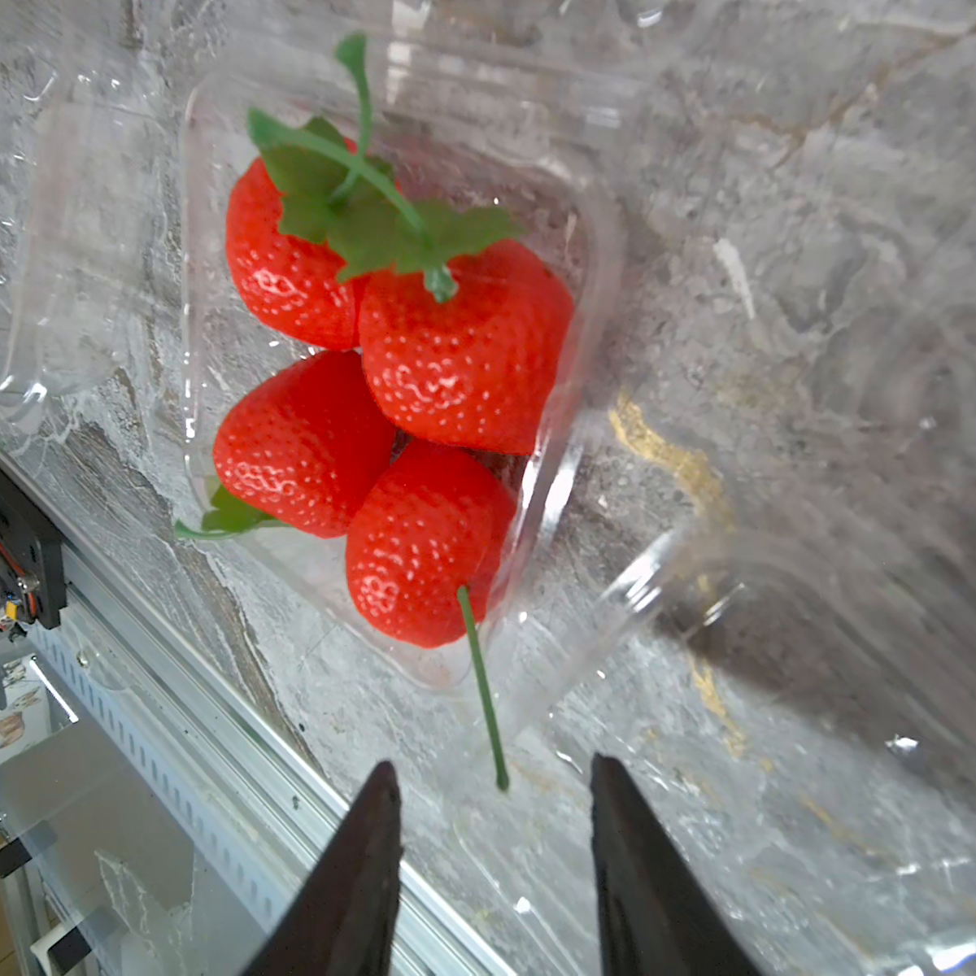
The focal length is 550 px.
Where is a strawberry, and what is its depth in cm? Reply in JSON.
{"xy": [302, 449], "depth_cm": 11.8}
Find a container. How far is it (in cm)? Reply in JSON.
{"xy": [497, 127], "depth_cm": 11.0}
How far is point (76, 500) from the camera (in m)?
0.269
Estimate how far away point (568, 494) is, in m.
0.124
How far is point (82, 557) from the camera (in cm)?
28.6
